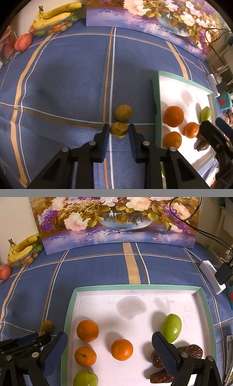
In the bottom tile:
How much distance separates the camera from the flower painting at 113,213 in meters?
0.261 metres.
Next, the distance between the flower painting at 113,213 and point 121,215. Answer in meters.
0.025 metres.
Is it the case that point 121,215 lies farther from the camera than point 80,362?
Yes.
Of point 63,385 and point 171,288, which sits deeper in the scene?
Point 171,288.
